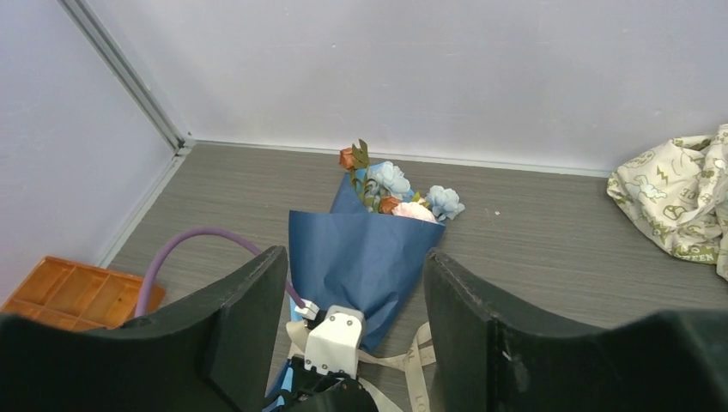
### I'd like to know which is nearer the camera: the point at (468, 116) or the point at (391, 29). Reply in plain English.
It looks like the point at (391, 29) is nearer.

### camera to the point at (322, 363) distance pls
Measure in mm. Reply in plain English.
About 399 mm from the camera.

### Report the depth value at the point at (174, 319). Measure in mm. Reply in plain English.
Estimated at 76 mm.

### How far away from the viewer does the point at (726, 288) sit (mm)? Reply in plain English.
Close to 509 mm.

